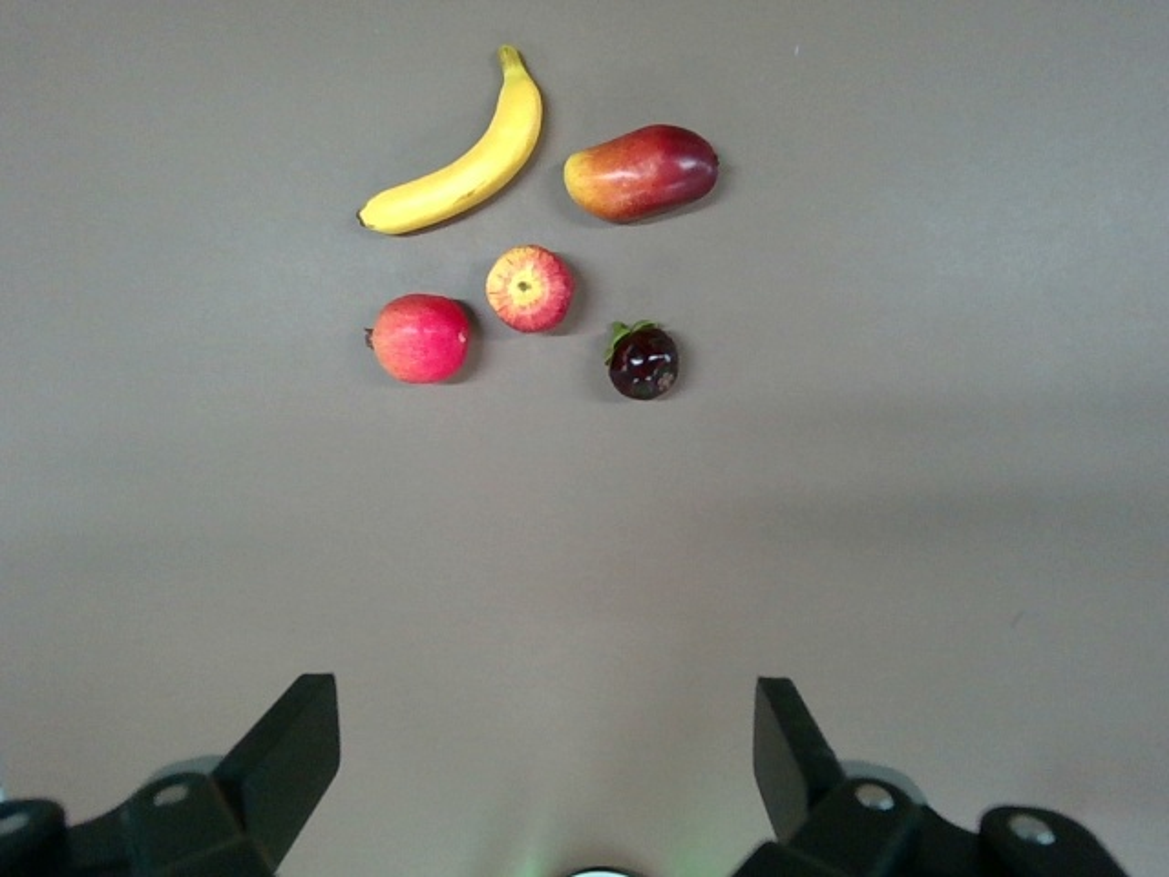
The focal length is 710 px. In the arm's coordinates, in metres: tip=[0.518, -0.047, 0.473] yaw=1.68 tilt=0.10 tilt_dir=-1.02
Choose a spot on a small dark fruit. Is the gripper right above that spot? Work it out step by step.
Small dark fruit: pixel (643, 355)
Where the gripper would land: (627, 445)
Gap right in the image ≈ 0.016 m
Gap up in the image ≈ 0.081 m
Image right, in the arm's axes = (cos(yaw), sin(yaw)) = (cos(1.68), sin(1.68)) = (-0.109, 0.994)
Image up, in the arm's axes = (-sin(yaw), cos(yaw)) = (-0.994, -0.109)
Move = gap right * image right + gap up * image up = 0.016 * (-0.109, 0.994) + 0.081 * (-0.994, -0.109) = (-0.082, 0.007) m
Goal = tip + move = (0.518, -0.047) + (-0.082, 0.007) = (0.436, -0.040) m
Length of the move = sqrt((-0.082)^2 + 0.007^2) = 0.082 m
Lined up (within 0.02 m)? 0.082 >= 0.02, so no
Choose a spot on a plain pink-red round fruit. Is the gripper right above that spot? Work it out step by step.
Plain pink-red round fruit: pixel (421, 337)
Where the gripper would land: (627, 445)
Gap right in the image ≈ -0.162 m
Gap up in the image ≈ 0.099 m
Image right, in the arm's axes = (cos(yaw), sin(yaw)) = (cos(1.68), sin(1.68)) = (-0.109, 0.994)
Image up, in the arm's axes = (-sin(yaw), cos(yaw)) = (-0.994, -0.109)
Move = gap right * image right + gap up * image up = -0.162 * (-0.109, 0.994) + 0.099 * (-0.994, -0.109) = (-0.081, -0.172) m
Goal = tip + move = (0.518, -0.047) + (-0.081, -0.172) = (0.437, -0.219) m
Length of the move = sqrt((-0.081)^2 + (-0.172)^2) = 0.190 m
Lined up (within 0.02 m)? 0.190 >= 0.02, so no
